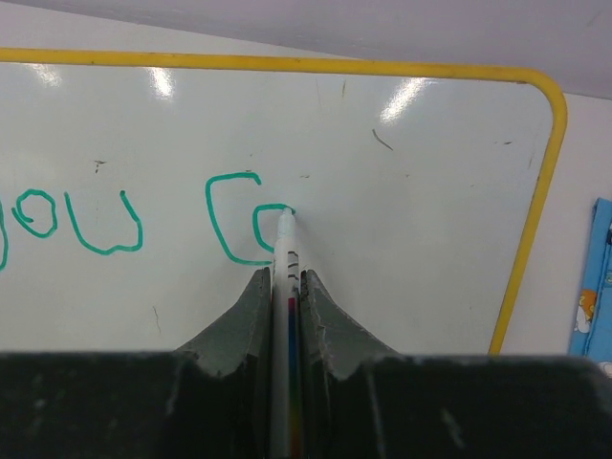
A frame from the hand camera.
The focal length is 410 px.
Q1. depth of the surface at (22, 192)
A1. 19.6 cm

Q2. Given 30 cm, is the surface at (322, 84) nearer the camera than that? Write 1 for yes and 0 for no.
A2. 1

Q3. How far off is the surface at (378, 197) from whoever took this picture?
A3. 19.7 cm

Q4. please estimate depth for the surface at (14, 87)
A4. 17.8 cm

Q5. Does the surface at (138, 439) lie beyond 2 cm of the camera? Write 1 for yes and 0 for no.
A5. 1

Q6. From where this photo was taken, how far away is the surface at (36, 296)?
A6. 22.2 cm

